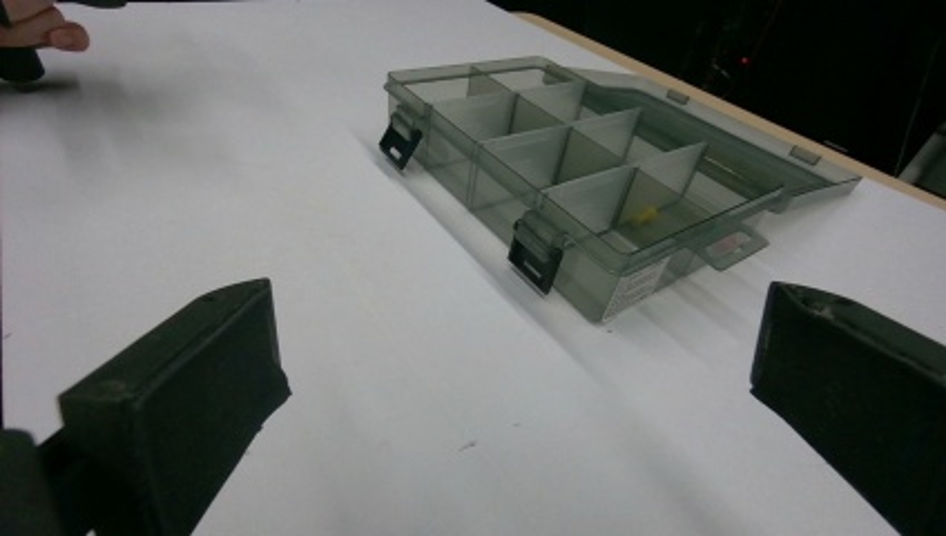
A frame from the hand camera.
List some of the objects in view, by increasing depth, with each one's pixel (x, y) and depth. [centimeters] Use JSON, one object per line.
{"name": "clear plastic compartment box", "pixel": [603, 190], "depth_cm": 23.8}
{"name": "small yellow object", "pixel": [650, 213], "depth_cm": 24.3}

